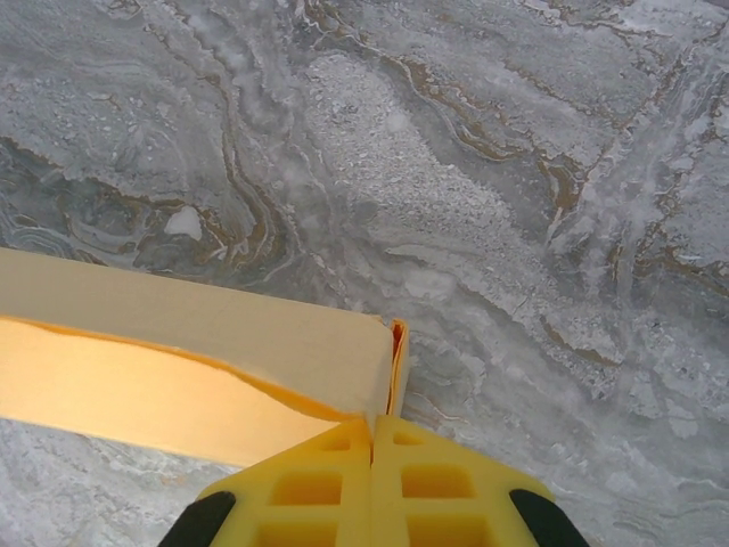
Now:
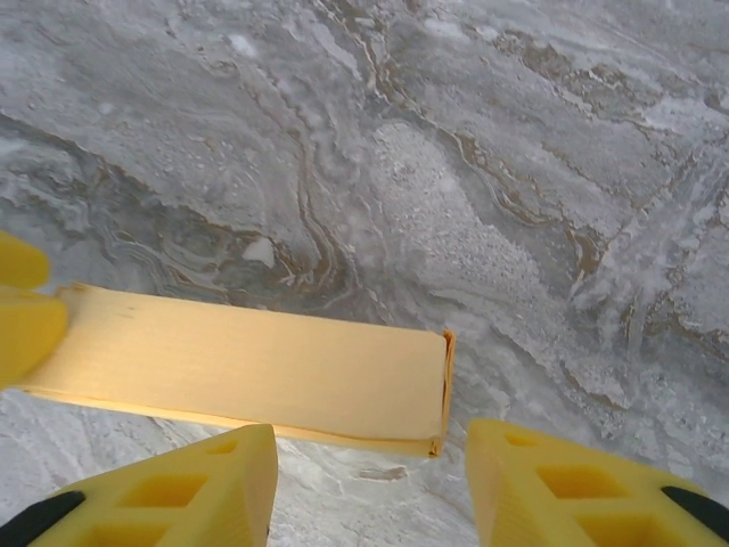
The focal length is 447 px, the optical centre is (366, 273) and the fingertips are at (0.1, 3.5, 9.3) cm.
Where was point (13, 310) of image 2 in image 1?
out of view
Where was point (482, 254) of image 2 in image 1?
[442, 200]
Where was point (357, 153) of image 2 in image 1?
[288, 95]
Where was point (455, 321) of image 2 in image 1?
[416, 282]
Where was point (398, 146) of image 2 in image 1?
[336, 82]
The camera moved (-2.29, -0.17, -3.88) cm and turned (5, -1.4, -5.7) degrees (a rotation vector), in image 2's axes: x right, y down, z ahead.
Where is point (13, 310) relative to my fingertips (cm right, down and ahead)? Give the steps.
Match in image 1: out of view, so can't triangulate
Depth ≈ 13.1 cm
Right of the camera ≈ -10.5 cm
Down from the camera ≈ 1.1 cm
Offset = (right, down, depth) − fingertips = (-10.5, 1.1, 13.1) − (0.1, 3.5, 9.3) = (-10.6, -2.4, 3.8) cm
Between the fingers? no
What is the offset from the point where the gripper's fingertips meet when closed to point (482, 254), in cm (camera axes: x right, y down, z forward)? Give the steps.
Match in image 1: (442, 200)
Lens distortion: small
Corrected for the turn = (442, 200) rotated by (-5, 1.4, 5.7) degrees = (457, 248)
Parallax in x = 457 − 482 = -25 px
Pixels from centre = 457 − 366 = 91 px
Depth = (focal length × move right − pixels from centre × move ahead) ÷ parallax = (447 × (-2.29) − 91 × (-3.88)) ÷ (-25) = (-1023.63 − (-353.08)) ÷ (-25) = -670.55 ÷ (-25) = 26.8 cm
Right of the camera = (x − centre x) × depth ÷ focal length = (482 − 366) × 26.8 ÷ 447 = 7.0 cm
Down from the camera = (y − centre y) × depth ÷ focal length = (254 − 273) × 26.8 ÷ 447 = -1.1 cm
Offset = (right, down, depth) − fingertips = (7.0, -1.1, 26.8) − (0.1, 3.5, 9.3) = (6.9, -4.6, 17.5) cm
Between the fingers? no
